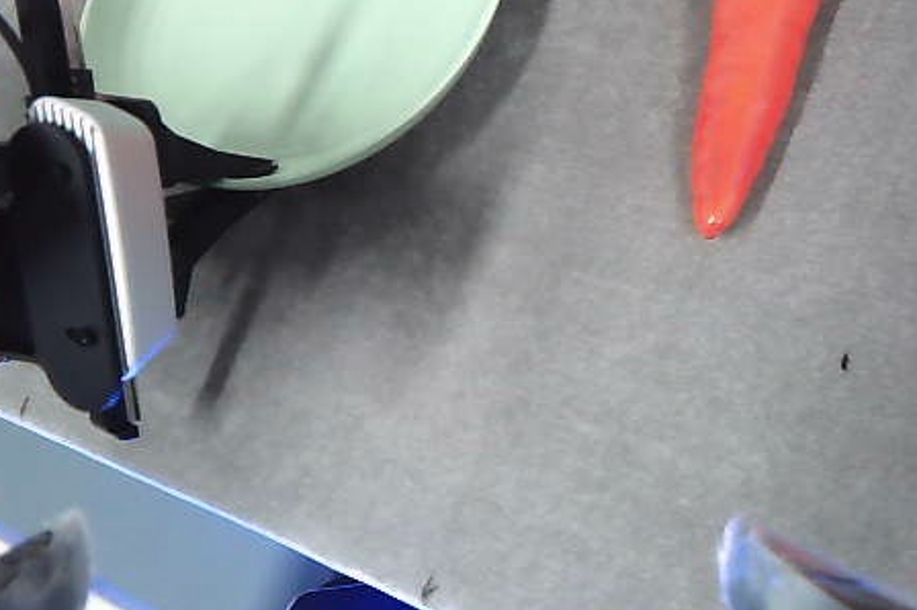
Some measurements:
Operator: Is the green plate @ (295, 17) on the gripper's right or left side?
a. left
b. right
Robot: a
Operator: wrist camera: gripper needs up or down to point at the green plate @ (295, 17)?
a. down
b. up
Robot: b
Operator: How deep is the green plate @ (295, 17) relative to the fingertips, in the gripper's pointing direction?
a. 22.1 centimetres
b. 50.0 centimetres
c. 14.6 centimetres
d. 33.2 centimetres
Robot: d
